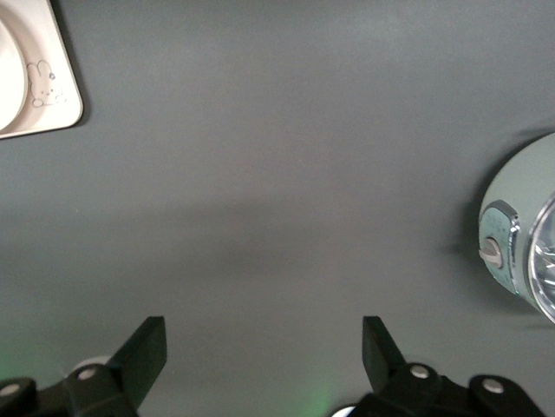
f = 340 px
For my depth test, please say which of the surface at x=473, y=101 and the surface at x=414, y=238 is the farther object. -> surface at x=414, y=238
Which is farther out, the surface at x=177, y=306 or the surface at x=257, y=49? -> surface at x=177, y=306
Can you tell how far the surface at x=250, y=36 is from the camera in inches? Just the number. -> 18.0
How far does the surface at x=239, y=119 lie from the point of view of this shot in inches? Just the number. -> 19.5
